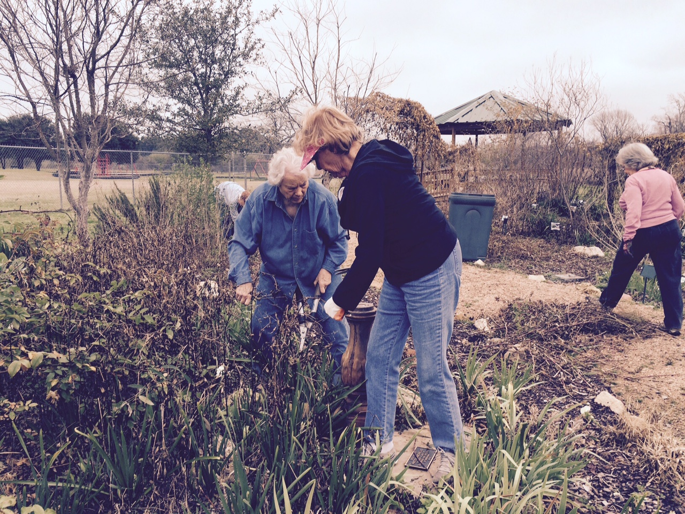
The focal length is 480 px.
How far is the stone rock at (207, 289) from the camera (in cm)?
239.1
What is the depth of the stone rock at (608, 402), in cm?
305.3
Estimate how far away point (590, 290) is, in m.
5.78
